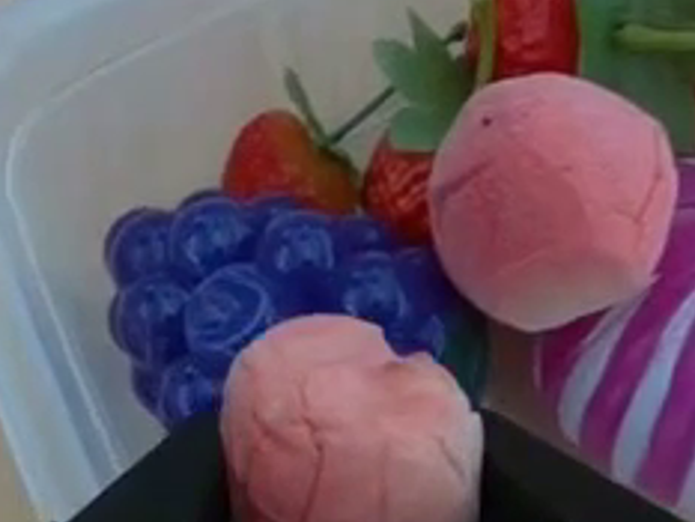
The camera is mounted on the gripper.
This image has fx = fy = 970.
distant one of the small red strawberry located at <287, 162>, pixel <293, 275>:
the small red strawberry located at <287, 162>
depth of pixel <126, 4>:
18.8 centimeters
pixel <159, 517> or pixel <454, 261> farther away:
pixel <454, 261>
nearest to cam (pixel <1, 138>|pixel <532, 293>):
pixel <532, 293>
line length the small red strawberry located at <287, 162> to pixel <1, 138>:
6.4 centimeters
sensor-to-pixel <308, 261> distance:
12.5 centimeters
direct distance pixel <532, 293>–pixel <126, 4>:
10.8 centimeters
